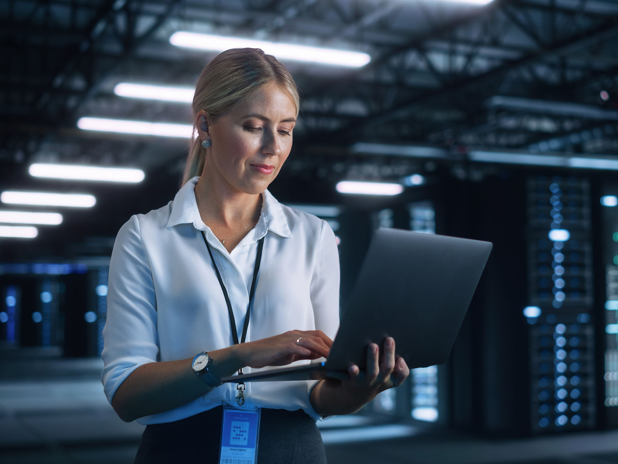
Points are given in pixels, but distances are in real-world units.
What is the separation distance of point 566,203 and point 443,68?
7.75 m

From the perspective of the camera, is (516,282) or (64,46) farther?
(64,46)

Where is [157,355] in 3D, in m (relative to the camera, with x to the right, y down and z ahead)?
(-0.27, 0.22, 1.28)

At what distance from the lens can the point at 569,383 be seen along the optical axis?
681cm

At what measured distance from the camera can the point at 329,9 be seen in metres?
10.9

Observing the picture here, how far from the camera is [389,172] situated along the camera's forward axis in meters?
23.3

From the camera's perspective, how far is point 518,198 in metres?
6.85

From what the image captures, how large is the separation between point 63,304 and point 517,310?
75.0 feet

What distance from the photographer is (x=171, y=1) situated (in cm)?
867

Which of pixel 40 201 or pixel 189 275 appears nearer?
pixel 189 275

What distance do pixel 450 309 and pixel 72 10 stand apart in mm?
9794

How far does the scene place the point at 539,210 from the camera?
6954 millimetres

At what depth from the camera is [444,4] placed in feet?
35.7

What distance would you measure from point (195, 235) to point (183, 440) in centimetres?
36

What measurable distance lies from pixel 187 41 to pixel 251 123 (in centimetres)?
535

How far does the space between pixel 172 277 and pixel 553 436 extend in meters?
6.30

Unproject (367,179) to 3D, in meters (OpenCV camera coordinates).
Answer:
(1.70, -1.54, 20.88)

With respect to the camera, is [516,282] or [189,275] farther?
[516,282]

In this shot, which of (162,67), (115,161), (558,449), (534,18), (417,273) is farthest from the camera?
(115,161)

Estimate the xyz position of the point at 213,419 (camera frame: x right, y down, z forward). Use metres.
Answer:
(-0.17, 0.33, 1.26)

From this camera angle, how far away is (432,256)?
114cm

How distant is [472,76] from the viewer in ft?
41.6

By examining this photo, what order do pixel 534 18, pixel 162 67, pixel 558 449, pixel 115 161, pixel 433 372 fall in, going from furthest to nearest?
1. pixel 115 161
2. pixel 162 67
3. pixel 534 18
4. pixel 433 372
5. pixel 558 449
